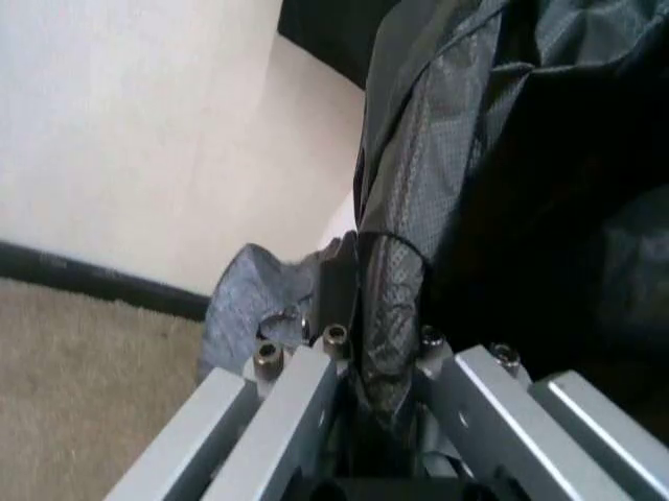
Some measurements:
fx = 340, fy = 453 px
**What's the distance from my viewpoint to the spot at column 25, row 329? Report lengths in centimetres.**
46.1 cm

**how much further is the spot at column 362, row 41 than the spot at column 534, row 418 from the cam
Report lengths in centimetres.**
24.7 cm

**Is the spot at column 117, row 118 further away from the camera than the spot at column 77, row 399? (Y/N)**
N

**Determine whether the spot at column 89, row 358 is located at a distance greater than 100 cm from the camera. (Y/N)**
N

